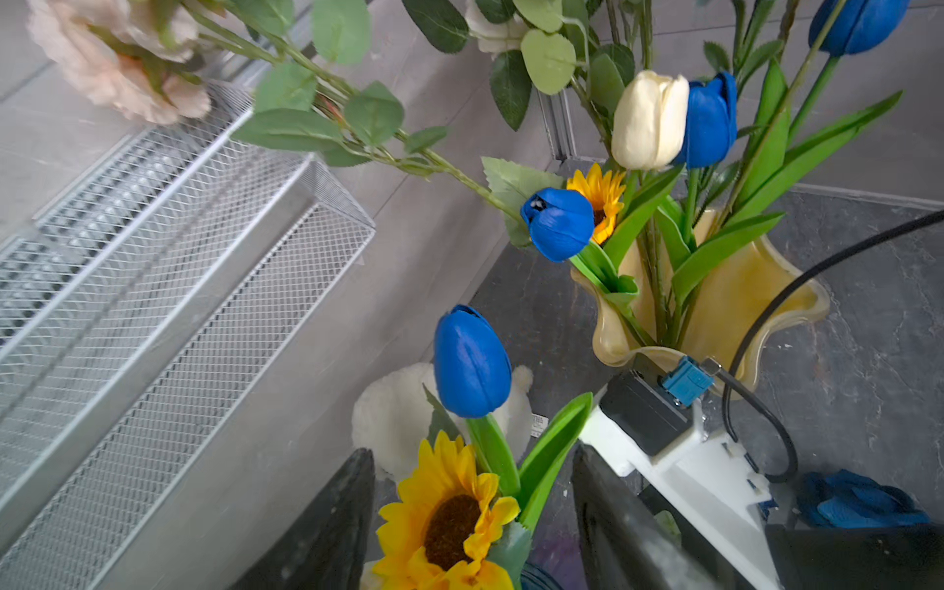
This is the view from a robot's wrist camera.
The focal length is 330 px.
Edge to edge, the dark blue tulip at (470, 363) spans 2.9 cm.
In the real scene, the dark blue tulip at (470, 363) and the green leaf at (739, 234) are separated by 19.2 cm, point to point.
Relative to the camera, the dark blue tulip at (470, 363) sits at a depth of 12.3 cm.
